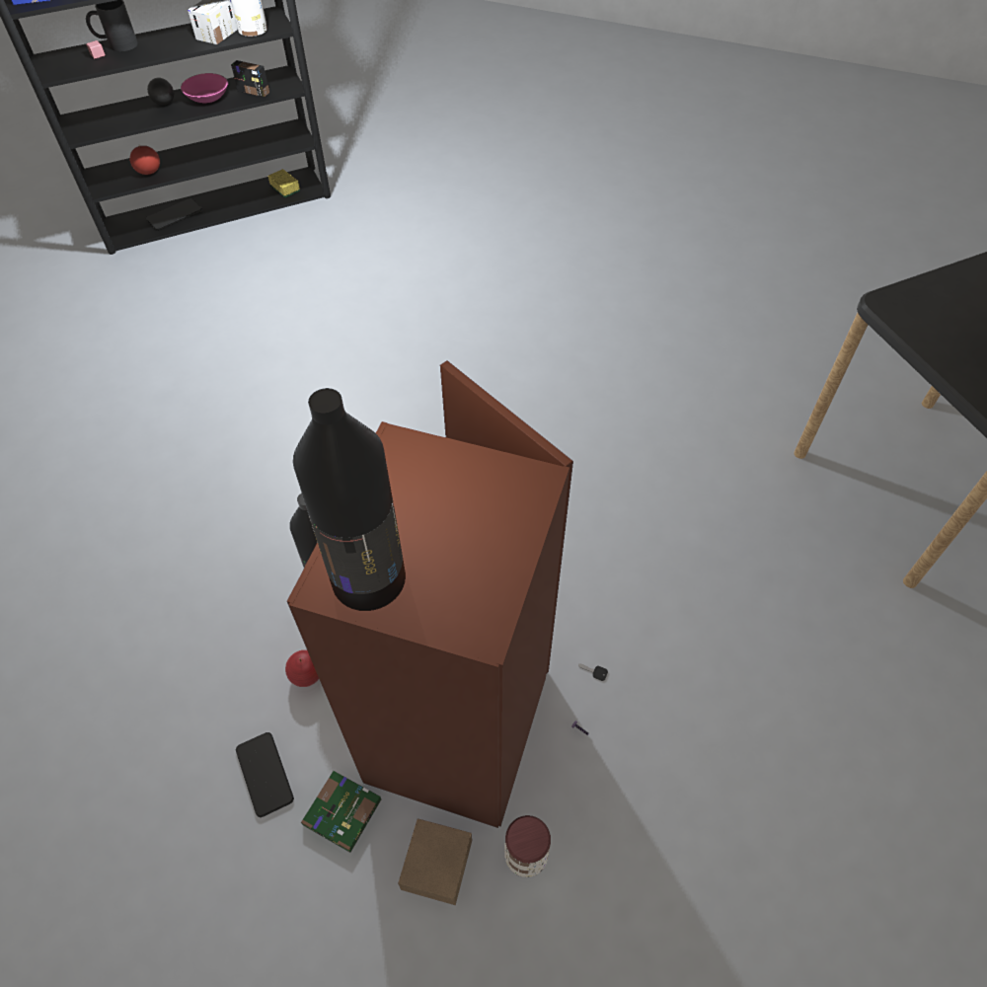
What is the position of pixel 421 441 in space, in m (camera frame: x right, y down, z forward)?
(-0.096, -0.069, 1.118)

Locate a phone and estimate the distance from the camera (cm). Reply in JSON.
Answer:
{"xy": [265, 775], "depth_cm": 151.3}

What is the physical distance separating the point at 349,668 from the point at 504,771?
346mm

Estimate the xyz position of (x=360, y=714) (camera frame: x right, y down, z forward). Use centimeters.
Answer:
(-19.2, 31.9, 120.6)

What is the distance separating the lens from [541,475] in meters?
1.084

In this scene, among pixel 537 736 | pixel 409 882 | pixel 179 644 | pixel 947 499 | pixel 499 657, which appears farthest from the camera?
pixel 947 499

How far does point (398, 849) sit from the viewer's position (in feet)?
4.742

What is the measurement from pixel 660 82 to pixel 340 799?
2636 millimetres

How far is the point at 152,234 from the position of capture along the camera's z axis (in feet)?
8.014

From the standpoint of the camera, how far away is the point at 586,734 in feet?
5.107

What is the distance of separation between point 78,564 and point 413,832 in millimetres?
929

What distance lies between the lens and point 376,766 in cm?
139.7

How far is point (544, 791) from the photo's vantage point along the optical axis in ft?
4.931

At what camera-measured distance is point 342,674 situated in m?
1.100

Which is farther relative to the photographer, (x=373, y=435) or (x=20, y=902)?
(x=20, y=902)

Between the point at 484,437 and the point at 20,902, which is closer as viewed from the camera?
the point at 484,437

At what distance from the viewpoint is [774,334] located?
219.9 centimetres

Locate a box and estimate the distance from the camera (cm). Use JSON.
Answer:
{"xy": [435, 862], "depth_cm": 138.2}

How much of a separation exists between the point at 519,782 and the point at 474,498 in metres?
0.689
